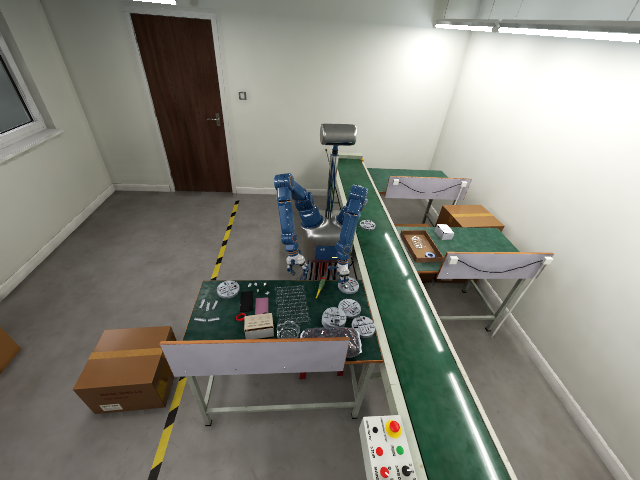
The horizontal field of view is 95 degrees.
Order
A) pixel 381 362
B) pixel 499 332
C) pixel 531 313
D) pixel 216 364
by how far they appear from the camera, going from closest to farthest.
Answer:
pixel 216 364, pixel 381 362, pixel 531 313, pixel 499 332

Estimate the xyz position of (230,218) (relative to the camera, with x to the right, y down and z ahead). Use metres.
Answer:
(-1.127, -0.271, 3.664)

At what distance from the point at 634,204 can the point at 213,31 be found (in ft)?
12.395

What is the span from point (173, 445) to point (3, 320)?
183.5 centimetres

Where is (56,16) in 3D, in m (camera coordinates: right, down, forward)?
(-2.612, -2.216, 2.885)

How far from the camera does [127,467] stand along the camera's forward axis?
5.350 feet

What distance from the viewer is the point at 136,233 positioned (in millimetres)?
3297

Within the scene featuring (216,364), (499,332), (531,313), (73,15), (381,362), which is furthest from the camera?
(73,15)

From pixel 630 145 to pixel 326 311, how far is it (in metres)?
2.012

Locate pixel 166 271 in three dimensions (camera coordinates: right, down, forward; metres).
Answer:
(-1.507, 0.309, 2.856)

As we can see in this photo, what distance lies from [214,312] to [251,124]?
276.0 centimetres

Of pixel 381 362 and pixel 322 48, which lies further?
pixel 322 48

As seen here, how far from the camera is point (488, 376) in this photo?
7.256 feet

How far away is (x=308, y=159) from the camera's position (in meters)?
3.965

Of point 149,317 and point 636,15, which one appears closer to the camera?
point 636,15

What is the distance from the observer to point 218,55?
10.383ft

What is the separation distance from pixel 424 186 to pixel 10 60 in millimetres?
3942

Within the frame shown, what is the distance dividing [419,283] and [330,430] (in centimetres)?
109.3

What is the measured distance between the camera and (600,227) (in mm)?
1856

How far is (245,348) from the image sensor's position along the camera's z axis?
4.162ft

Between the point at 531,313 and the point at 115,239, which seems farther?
the point at 115,239

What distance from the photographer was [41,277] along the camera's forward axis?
268.7 centimetres

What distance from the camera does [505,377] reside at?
7.266 feet
